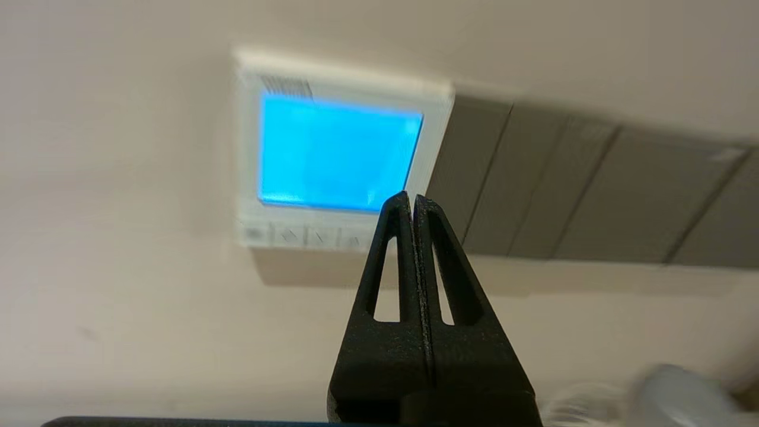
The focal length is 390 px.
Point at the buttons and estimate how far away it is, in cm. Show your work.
Location: (298, 235)
Edges: (273, 235), (304, 236)
Span in the image = sqrt((304 - 273)^2 + (236 - 235)^2) = 31 px
Actual span: about 1.4 cm
Distance from the camera = focal length * actual span / span in the image = 390 * 1.4 / 31 = 17.6 cm
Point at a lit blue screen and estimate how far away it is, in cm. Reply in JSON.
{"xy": [338, 152], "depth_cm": 16.5}
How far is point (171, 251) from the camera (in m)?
0.202
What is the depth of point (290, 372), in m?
0.274
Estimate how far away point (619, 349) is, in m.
0.317
